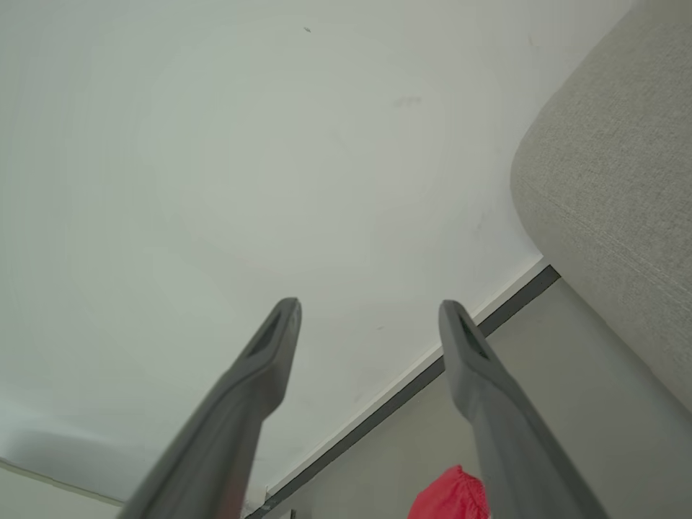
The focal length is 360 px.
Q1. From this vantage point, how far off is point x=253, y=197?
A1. 58.6 centimeters

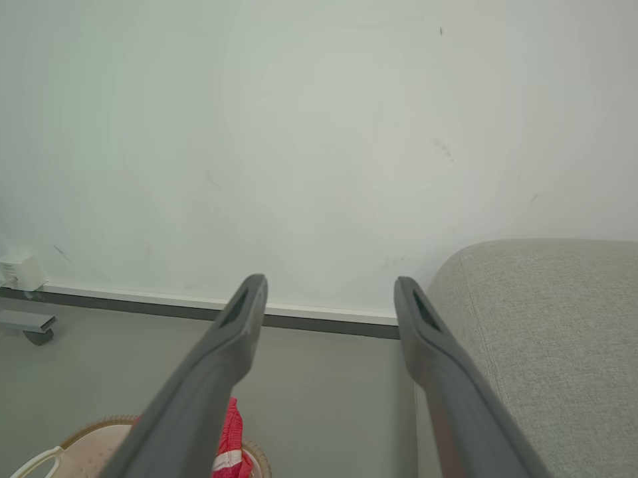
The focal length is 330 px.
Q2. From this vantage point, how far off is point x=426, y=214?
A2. 58.7 centimeters

